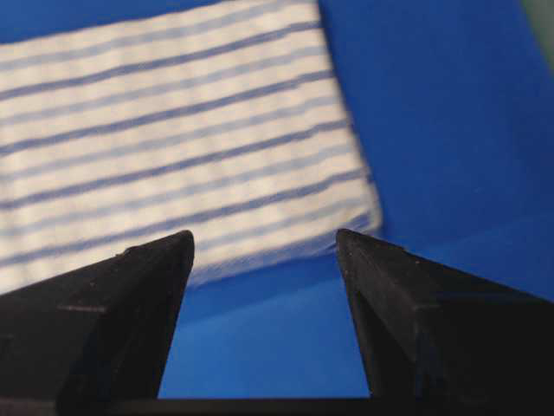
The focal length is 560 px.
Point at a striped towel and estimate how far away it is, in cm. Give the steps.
Position in the image: (199, 120)
Edges: (144, 20), (196, 283)
Apparent size = sqrt((196 - 144)**2 + (283 - 20)**2) = 268 px
Real size ~ 13.7 cm
Depth = focal length * real size / apparent size = 560 * 13.7 / 268 = 28.6 cm
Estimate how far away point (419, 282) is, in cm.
10.0
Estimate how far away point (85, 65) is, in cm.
27.9
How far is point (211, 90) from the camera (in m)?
0.281
